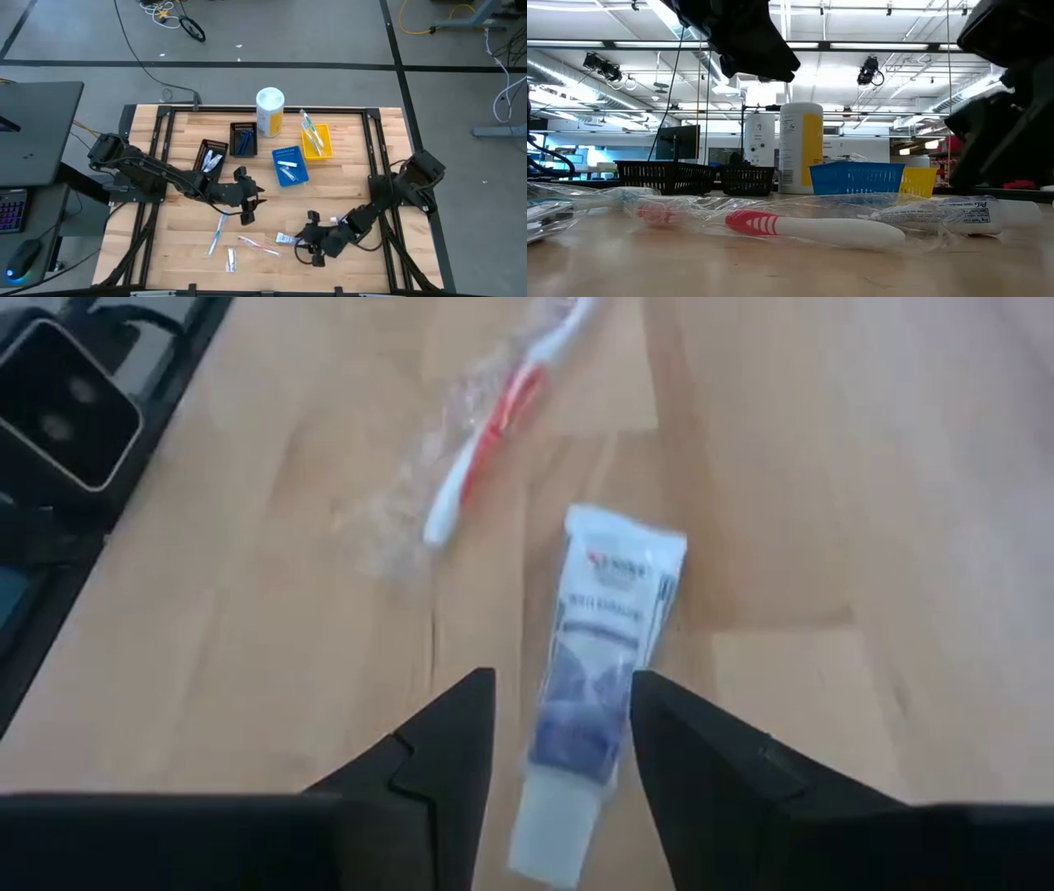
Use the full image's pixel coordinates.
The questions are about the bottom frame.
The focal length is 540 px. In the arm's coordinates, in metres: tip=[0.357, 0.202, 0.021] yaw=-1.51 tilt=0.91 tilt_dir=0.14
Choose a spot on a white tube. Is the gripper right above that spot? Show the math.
White tube: at (597, 660)
Spot straight below the gripper: (575, 704)
Offset right in the picture ≈ 0.006 m
Offset up in the picture ≈ 0.011 m
Picture right, in the arm's axes = (cos(yaw), sin(yaw)) = (cos(-1.51), sin(-1.51)) = (0.061, -0.998)
Picture up, in the arm's axes = (-sin(yaw), cos(yaw)) = (0.998, 0.061)
Move = offset right · picture right + offset up · picture up = 0.006 · (0.061, -0.998) + 0.011 · (0.998, 0.061) = (0.011, -0.005) m
New position = tip + move = (0.357, 0.202) + (0.011, -0.005) = (0.368, 0.197) m
Length of the move = √(0.011² + (-0.005)²) = 0.012 m
Lined up (within 0.02 m)? 0.012 < 0.02, so yes
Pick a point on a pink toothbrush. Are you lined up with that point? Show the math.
Pink toothbrush: at (486, 438)
Spot straight below the gripper: (575, 704)
Offset right in the picture ≈ -0.026 m
Offset up in the picture ≈ 0.102 m
Picture right, in the arm's axes = (cos(yaw), sin(yaw)) = (cos(-1.51), sin(-1.51)) = (0.061, -0.998)
Picture up, in the arm's axes = (-sin(yaw), cos(yaw)) = (0.998, 0.061)
Move = offset right · picture right + offset up · picture up = -0.026 · (0.061, -0.998) + 0.102 · (0.998, 0.061) = (0.100, 0.032) m
New position = tip + move = (0.357, 0.202) + (0.100, 0.032) = (0.457, 0.234) m
Length of the move = √(0.100² + 0.032²) = 0.105 m
Lined up (within 0.02 m)? 0.105 ≥ 0.02, so no
